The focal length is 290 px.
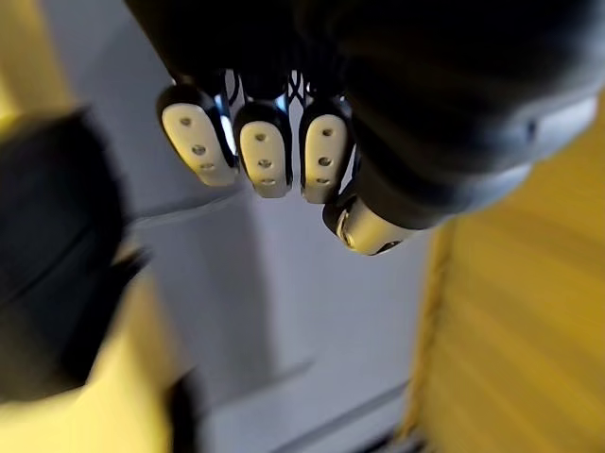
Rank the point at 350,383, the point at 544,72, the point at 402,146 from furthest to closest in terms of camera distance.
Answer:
1. the point at 350,383
2. the point at 402,146
3. the point at 544,72

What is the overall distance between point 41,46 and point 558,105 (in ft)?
1.363

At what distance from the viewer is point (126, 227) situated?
27.6 centimetres

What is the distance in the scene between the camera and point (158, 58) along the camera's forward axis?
0.576 meters

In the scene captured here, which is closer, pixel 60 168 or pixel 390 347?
pixel 60 168

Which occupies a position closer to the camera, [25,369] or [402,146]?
[402,146]

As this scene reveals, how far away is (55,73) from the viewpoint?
302mm

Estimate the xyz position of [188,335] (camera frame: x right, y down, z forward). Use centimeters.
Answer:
(-35.5, 29.8, 82.9)

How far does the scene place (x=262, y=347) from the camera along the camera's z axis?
3.174ft

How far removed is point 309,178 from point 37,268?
0.166m

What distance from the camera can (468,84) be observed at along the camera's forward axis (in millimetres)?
47

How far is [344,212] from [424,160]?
51 millimetres

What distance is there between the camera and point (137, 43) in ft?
1.811

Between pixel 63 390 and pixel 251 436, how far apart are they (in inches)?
46.80

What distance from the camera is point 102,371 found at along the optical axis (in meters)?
0.241

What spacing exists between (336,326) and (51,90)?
3.335 ft

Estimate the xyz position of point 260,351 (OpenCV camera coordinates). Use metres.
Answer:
(-0.171, 0.405, 0.973)

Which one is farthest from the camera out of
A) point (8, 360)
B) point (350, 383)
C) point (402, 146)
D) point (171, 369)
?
point (350, 383)

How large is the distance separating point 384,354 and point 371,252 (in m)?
1.340

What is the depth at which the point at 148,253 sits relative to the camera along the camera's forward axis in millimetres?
699

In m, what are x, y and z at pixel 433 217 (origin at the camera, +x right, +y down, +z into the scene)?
(0.032, -0.004, 0.074)

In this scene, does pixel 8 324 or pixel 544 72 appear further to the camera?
pixel 8 324

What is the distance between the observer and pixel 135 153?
2.023ft
